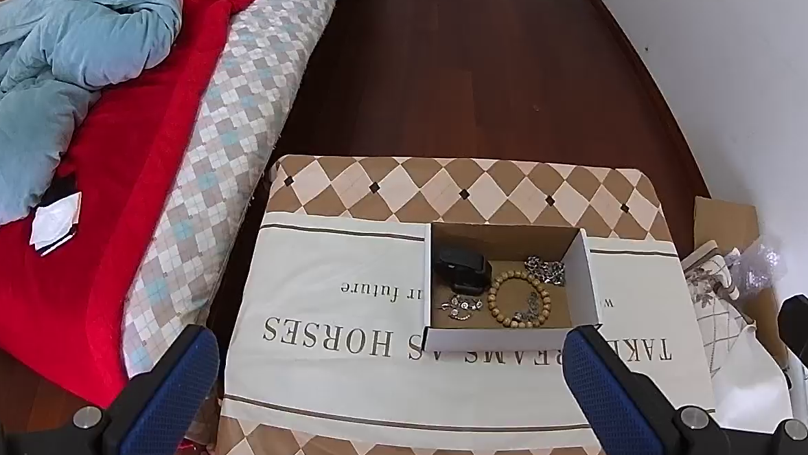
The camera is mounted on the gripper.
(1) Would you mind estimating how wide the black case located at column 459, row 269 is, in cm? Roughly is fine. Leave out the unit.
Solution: 7
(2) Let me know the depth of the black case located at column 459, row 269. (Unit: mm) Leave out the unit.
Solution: 450
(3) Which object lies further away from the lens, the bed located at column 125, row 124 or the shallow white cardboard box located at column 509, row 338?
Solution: bed
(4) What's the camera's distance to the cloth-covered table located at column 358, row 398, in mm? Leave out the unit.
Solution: 402
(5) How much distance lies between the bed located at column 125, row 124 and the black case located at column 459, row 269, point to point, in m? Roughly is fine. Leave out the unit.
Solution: 0.57
